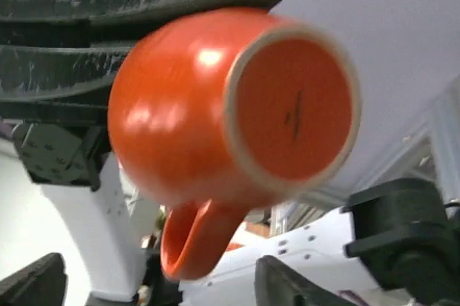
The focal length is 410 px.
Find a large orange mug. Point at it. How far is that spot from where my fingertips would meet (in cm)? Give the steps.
Where the fingertips would meet: pixel (167, 257), depth ≈ 14.9 cm
Large orange mug: pixel (234, 104), depth ≈ 9.2 cm
Forward = object depth - fingertip depth = 9.2 - 14.9 = -5.7 cm
Right of the fingertips ≈ 1.6 cm
Down from the fingertips ≈ -4.1 cm
Total distance = √(forward² + right² + down²) = √((-5.7)² + 1.6² + (-4.1)²) = 7.2 cm
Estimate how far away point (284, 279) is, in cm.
11.1
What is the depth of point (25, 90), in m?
0.167
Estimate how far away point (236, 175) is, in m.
0.097
